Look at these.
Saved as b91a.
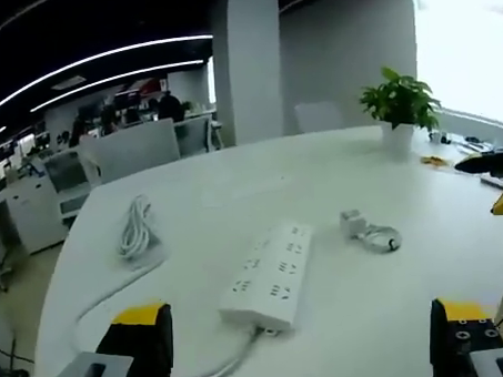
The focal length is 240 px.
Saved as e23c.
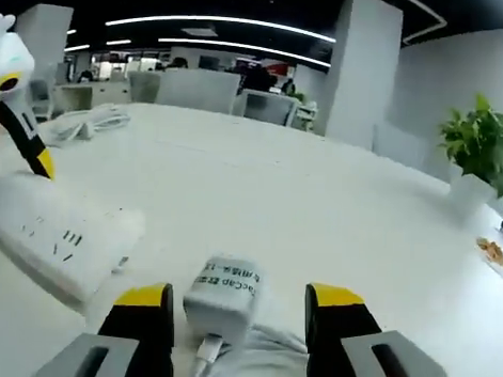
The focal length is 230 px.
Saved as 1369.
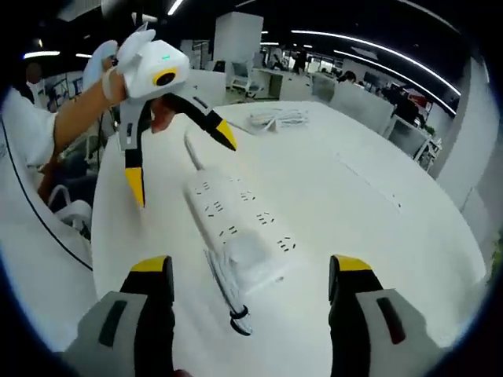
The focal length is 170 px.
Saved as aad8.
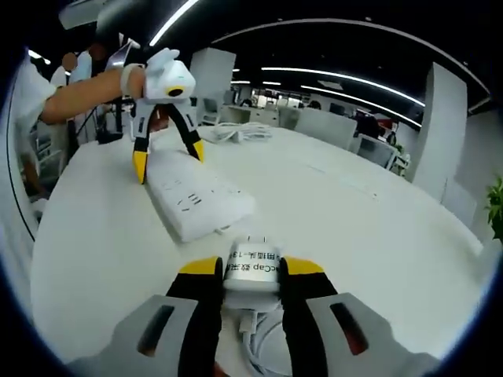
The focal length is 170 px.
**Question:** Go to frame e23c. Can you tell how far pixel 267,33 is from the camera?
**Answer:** Around 4.02 m.

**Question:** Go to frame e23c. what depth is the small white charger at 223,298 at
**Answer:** Looks like 0.10 m.

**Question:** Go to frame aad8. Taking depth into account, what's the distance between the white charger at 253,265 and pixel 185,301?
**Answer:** It's about 0.05 m.

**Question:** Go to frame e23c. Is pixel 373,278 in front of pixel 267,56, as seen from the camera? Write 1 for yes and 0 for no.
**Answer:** 1

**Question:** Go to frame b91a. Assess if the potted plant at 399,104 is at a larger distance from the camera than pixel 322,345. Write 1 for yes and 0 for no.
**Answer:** 1

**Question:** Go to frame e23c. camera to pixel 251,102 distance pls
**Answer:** It's 1.58 m away.

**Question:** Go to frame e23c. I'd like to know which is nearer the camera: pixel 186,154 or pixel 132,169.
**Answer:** Pixel 132,169 is nearer the lens.

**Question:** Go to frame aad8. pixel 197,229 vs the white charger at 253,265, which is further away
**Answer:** Pixel 197,229 is farther.

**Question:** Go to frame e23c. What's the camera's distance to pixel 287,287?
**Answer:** Around 0.16 m.

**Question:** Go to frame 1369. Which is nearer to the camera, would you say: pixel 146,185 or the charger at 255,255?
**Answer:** That's the charger at 255,255.

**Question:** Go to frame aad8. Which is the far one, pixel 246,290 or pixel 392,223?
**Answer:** The more distant is pixel 392,223.

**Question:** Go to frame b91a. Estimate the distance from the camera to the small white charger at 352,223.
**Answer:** The depth is 0.37 m.

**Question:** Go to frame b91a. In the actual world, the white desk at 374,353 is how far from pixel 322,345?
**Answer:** Roughly 0.06 m in a straight line.

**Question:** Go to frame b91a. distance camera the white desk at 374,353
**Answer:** The camera is 0.18 m from the white desk at 374,353.

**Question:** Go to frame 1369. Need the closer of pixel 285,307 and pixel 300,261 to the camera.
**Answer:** Closer: pixel 285,307

